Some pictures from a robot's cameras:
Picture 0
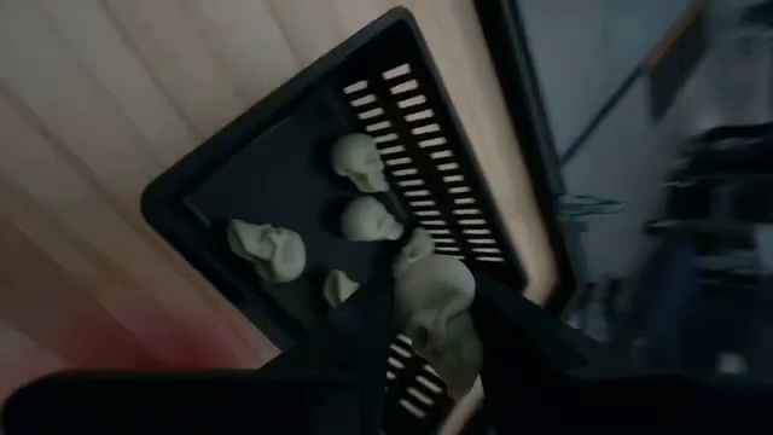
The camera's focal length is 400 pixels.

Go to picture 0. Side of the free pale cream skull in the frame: left.
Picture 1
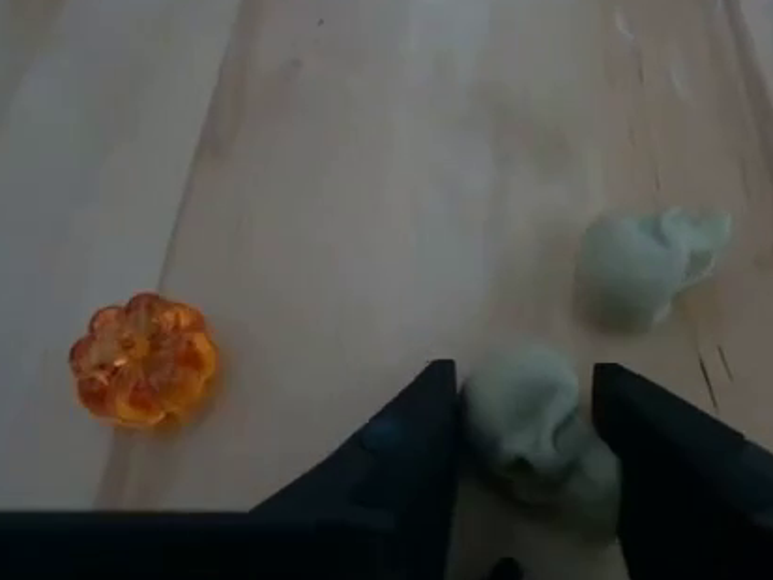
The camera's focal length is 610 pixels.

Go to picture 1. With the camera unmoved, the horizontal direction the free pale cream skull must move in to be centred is left.
